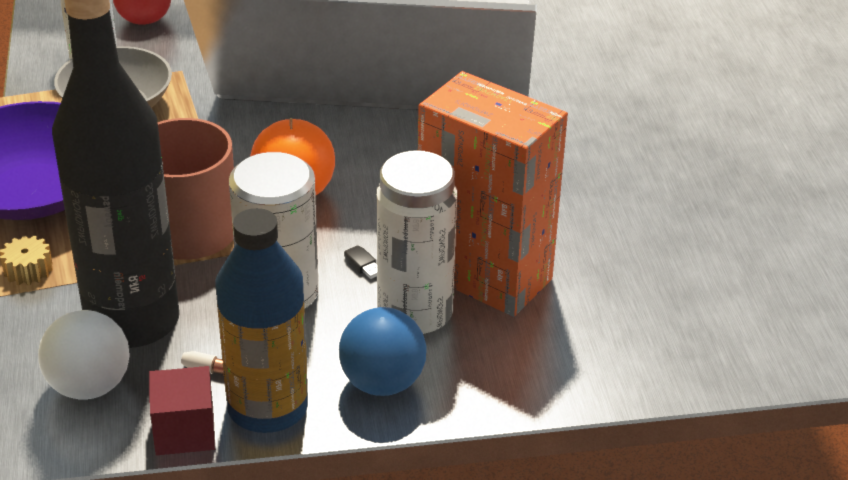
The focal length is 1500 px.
width (the block at (x=182, y=410)) ... 0.04 m.
the block at (x=182, y=410) depth ... 1.07 m.
